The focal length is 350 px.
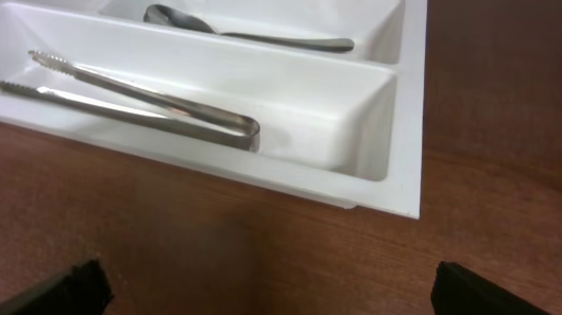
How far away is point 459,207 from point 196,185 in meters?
0.180

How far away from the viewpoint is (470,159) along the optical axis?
0.259m

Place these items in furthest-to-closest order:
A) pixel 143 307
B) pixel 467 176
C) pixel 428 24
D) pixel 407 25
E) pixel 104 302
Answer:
1. pixel 428 24
2. pixel 407 25
3. pixel 467 176
4. pixel 143 307
5. pixel 104 302

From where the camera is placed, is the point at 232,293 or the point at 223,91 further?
the point at 223,91

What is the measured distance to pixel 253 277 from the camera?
206mm

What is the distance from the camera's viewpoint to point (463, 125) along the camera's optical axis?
0.278 meters

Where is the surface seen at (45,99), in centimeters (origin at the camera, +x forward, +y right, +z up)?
(27.9, -19.8, 4.9)

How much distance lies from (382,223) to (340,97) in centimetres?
9.7

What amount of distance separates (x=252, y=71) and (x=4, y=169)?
19.8cm

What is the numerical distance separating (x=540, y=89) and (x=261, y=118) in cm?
24.3

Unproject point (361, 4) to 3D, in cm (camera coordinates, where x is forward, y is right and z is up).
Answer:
(31.0, 7.2, 13.8)

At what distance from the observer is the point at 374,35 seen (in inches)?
12.53

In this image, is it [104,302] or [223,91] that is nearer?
[104,302]

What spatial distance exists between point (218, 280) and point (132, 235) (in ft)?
0.211

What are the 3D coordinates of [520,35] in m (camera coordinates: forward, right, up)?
(0.350, 0.239, 0.122)

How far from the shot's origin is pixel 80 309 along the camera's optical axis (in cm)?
8.2

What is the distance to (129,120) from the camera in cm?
26.5

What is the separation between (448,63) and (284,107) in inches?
6.54

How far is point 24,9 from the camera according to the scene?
27.9 cm

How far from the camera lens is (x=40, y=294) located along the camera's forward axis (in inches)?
2.72

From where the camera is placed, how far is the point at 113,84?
289 millimetres

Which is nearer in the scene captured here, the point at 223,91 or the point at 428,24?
the point at 223,91

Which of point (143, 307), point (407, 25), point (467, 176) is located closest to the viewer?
point (143, 307)
